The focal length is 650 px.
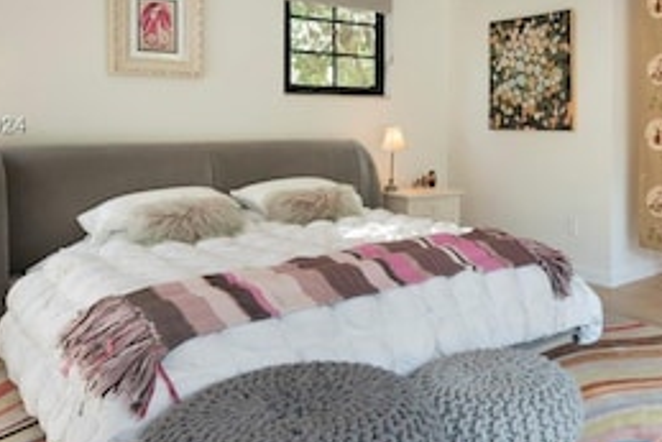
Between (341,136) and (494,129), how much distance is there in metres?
1.16

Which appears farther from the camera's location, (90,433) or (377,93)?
(377,93)

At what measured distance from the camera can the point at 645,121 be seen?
4.03 m

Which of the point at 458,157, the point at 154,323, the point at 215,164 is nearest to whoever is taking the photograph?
the point at 154,323

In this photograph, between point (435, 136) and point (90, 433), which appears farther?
point (435, 136)

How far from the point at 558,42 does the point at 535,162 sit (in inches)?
35.8

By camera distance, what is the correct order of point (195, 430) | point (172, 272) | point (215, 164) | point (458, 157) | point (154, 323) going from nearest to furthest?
point (195, 430), point (154, 323), point (172, 272), point (215, 164), point (458, 157)

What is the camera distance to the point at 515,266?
289 cm

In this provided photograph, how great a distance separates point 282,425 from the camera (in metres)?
1.78

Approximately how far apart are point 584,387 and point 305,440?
4.76 ft

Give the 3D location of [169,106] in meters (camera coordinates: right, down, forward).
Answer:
(-0.92, -0.74, 4.40)

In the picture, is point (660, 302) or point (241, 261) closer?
point (241, 261)

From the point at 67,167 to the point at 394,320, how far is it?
2.21 meters

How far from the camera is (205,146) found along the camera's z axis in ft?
14.2

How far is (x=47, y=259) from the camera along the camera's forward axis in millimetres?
3581

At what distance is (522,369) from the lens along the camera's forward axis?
2.24m

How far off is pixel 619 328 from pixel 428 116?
8.38 ft

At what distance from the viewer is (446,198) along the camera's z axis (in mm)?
4788

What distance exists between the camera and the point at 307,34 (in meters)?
4.76

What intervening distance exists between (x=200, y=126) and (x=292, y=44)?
0.85 meters

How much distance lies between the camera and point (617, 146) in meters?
4.03

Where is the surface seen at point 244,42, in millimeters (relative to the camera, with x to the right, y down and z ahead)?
(-528, -1209, 4533)

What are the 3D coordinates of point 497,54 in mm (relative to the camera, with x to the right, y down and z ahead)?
(1279, -1282, 4788)
